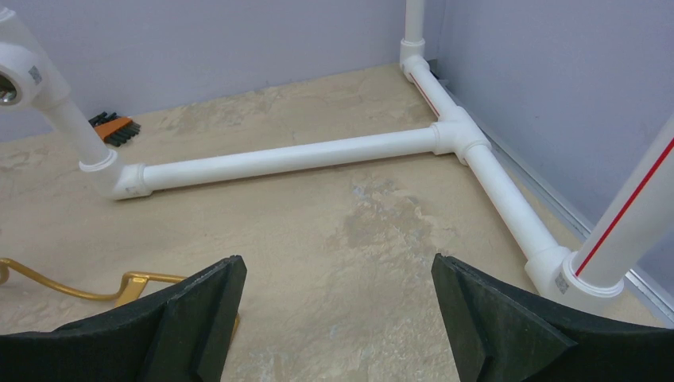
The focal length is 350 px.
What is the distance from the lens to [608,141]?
29.9cm

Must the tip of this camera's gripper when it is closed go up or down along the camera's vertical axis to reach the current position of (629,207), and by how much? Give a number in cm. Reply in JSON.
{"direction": "up", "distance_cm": 2.0}

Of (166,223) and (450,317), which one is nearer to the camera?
(450,317)

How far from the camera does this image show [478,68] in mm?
443

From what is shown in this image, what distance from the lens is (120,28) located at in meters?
0.409

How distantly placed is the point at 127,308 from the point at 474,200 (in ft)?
0.970

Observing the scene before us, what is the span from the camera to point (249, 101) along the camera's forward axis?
1.576ft

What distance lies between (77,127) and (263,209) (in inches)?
6.69

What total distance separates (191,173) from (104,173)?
76mm

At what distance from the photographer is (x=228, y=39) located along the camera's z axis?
449 mm

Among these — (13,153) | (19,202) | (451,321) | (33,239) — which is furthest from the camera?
(13,153)

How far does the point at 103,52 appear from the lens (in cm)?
41.9

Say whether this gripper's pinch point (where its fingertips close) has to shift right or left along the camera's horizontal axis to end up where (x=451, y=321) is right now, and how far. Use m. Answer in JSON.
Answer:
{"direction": "right", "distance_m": 0.042}

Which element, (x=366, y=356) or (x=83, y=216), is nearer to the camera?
(x=366, y=356)

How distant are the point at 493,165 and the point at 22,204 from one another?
0.477m

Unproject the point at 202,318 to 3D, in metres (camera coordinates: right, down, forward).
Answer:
(-0.043, 0.037, 0.103)

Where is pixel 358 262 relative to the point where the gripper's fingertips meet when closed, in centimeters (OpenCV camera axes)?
(1.4, 2.8, 13.5)

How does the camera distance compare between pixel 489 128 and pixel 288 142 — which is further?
pixel 489 128

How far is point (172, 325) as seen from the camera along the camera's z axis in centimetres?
8.5

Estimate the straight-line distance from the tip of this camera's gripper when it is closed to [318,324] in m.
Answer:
0.121

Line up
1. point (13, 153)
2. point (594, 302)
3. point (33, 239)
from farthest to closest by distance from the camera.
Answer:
point (13, 153)
point (33, 239)
point (594, 302)

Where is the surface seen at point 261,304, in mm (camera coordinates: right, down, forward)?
(-62, 82, 262)

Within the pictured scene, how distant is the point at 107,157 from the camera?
0.319 m

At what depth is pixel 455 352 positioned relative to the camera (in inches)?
4.78

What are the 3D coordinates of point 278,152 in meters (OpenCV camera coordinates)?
(-0.065, -0.043, 0.347)

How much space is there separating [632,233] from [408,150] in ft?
0.691

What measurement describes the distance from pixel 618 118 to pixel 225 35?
0.440 m
